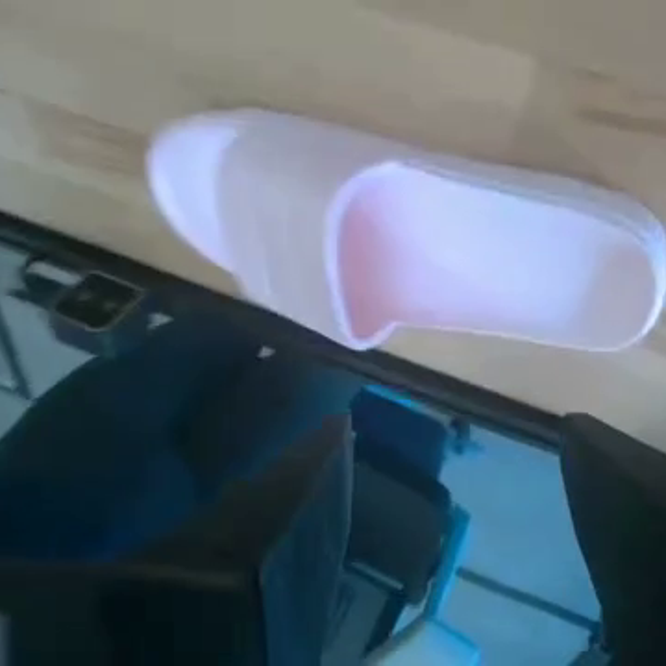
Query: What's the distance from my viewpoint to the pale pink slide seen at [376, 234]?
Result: About 26.8 centimetres
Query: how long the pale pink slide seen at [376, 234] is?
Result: About 24.8 centimetres
